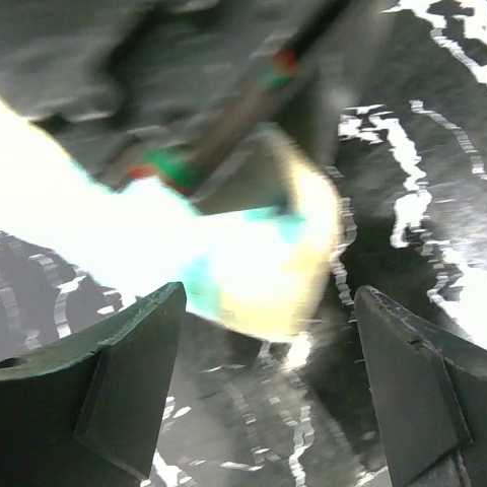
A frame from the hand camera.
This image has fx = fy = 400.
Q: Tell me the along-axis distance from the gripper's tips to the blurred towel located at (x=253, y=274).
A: about 0.006 m
